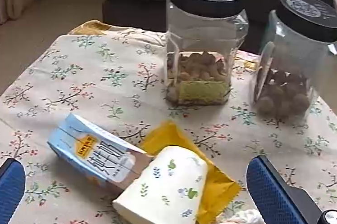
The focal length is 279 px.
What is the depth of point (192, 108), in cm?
38.2
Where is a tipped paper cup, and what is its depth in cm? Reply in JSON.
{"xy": [164, 200], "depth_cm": 22.6}
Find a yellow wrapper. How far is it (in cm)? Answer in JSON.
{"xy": [213, 183], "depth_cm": 27.9}
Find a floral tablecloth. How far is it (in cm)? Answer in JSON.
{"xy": [87, 74], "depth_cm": 43.2}
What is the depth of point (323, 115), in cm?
36.3
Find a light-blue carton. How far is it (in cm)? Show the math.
Pixel: (96, 153)
Opposite edges: (85, 174), (109, 132)
Apparent span = √((109 − 85)² + (174 − 132)²) = 48 px
Physical span ≈ 5.3 cm
Distance = focal length × physical span / apparent span = 279 × 5.3 / 48 = 30.8 cm
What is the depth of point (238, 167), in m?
0.31
